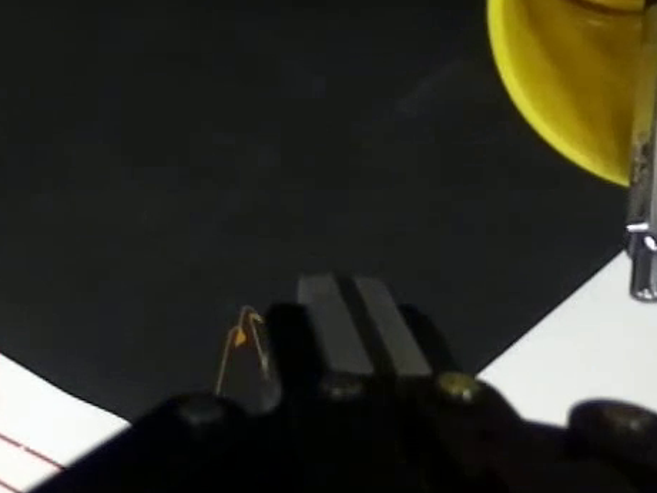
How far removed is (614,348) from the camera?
363 mm

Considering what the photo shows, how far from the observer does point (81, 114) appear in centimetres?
33.2

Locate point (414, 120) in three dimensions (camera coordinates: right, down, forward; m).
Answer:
(0.025, -0.038, 0.320)

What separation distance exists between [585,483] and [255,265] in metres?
0.26

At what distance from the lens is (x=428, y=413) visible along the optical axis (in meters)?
0.13

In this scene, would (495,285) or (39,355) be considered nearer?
(495,285)

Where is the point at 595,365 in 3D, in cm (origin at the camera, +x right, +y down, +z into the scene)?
(8.8, 4.0, 36.8)

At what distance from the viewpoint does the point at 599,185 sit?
1.070ft

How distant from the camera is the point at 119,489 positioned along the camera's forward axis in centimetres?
10.3

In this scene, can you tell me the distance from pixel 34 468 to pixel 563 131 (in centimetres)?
31.5

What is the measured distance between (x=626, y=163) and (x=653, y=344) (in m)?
0.16

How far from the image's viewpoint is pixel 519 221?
33.7cm

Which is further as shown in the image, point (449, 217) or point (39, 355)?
point (39, 355)

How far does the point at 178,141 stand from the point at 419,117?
0.08 meters

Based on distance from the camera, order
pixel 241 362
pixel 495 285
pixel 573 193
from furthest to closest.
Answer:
pixel 241 362 > pixel 495 285 > pixel 573 193

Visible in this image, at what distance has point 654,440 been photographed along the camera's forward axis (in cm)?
12.5

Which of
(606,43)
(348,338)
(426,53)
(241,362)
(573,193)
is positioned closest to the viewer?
(348,338)

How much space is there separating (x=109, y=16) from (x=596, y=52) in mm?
143

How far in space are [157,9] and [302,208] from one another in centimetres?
8.2

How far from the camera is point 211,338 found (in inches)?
15.01

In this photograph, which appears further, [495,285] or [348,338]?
[495,285]

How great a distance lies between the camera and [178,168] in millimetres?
340

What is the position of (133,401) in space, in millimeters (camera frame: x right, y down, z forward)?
(-78, 62, 405)
